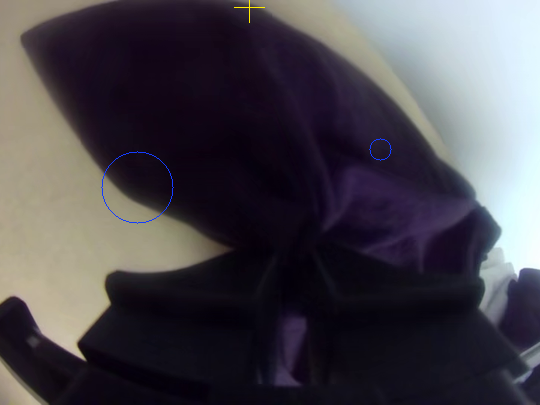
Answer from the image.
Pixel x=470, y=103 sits 30.4cm from the camera.
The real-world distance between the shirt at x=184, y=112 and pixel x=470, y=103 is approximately 42.4cm.
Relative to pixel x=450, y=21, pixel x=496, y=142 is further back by 7.2cm.
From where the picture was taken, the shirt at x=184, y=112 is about 15.3cm away.
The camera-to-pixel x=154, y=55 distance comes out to 15.7cm.
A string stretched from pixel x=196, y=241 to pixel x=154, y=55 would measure 14.0cm.
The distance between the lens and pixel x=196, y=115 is 15.1cm.
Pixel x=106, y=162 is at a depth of 14.2cm.
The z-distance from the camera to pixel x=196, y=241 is 16.4cm.
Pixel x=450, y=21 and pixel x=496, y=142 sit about 22.5cm from each other.
